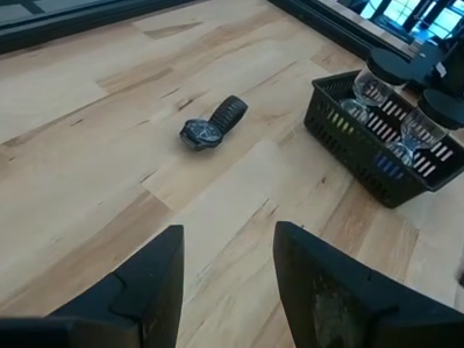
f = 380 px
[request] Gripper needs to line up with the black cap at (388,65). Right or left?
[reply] right
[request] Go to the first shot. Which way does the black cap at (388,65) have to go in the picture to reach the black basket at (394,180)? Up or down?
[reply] down
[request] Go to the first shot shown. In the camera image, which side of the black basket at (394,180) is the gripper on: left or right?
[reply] left
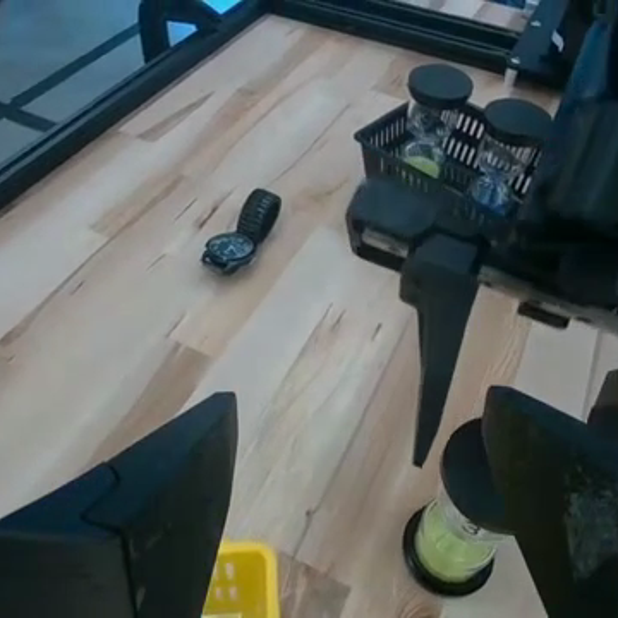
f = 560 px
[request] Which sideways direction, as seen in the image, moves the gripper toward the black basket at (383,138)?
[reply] right
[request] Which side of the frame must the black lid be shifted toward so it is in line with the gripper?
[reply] left
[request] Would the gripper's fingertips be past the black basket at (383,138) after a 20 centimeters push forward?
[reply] No
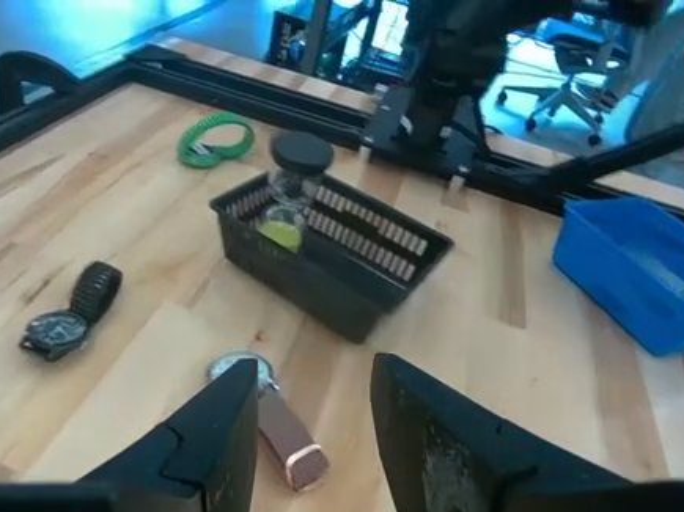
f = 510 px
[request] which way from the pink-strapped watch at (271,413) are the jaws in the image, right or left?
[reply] right
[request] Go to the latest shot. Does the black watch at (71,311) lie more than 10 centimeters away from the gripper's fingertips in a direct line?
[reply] Yes
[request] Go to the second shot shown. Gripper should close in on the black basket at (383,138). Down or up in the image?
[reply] up
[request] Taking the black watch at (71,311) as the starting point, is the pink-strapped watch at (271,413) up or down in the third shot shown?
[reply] down
